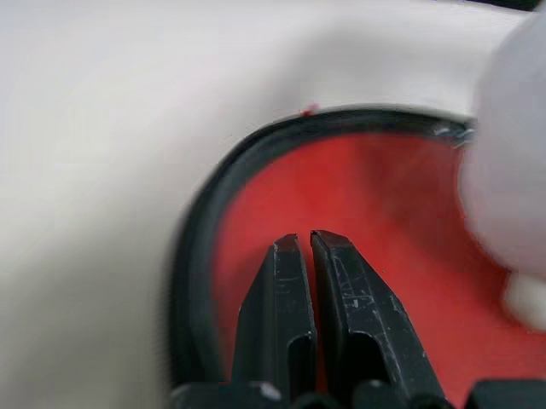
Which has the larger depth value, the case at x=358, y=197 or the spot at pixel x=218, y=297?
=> The case at x=358, y=197 is deeper.
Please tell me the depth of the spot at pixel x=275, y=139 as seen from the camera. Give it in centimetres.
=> Roughly 13.9 cm from the viewpoint.
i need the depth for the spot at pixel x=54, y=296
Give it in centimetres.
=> Somewhere near 10.7 cm.
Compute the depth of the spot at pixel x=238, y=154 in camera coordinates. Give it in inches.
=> Estimated at 5.1 in.
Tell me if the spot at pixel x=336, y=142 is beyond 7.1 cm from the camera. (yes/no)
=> Yes.
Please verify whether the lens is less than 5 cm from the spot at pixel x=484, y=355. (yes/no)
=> No.
